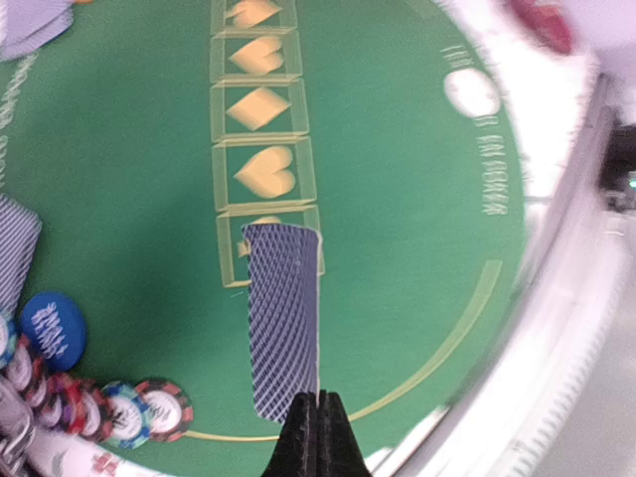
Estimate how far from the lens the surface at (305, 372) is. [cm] 8.3
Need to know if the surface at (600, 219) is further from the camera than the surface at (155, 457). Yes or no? Yes
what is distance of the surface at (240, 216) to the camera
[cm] 19.5
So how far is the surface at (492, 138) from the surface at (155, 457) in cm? 34.9
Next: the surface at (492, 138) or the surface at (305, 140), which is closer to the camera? surface at (305, 140)
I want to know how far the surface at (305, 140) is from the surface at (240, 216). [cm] 6.5
